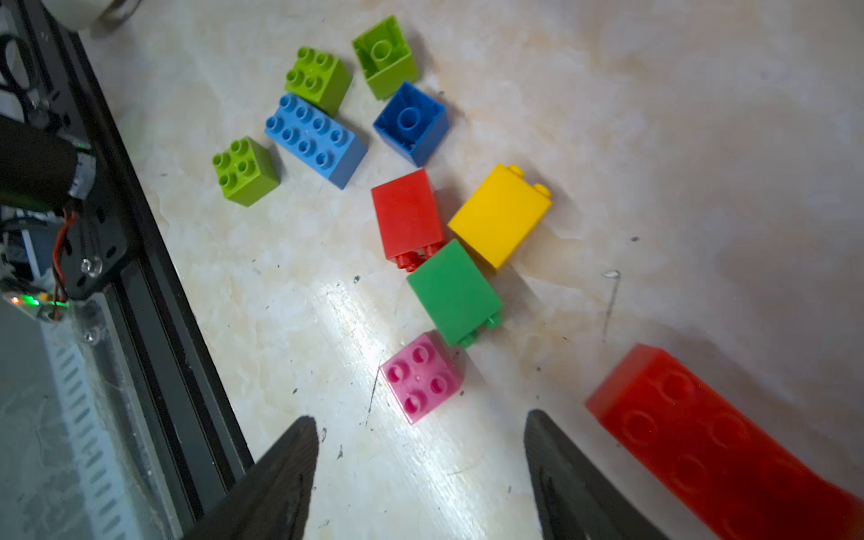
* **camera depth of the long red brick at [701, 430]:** 9.2 cm
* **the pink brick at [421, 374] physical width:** 3.3 cm
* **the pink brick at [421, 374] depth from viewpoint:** 15.6 cm
